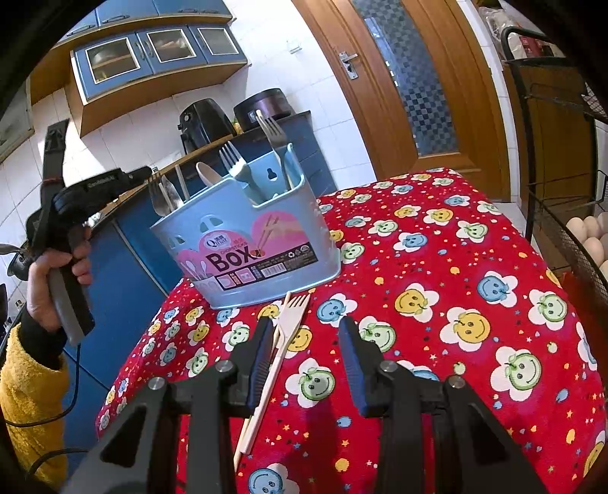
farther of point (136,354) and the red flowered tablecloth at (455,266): Point (136,354).
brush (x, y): Can't see any brush.
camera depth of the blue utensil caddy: 23 cm.
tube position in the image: Tube not found.
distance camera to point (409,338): 16 cm.
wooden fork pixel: (281,350)
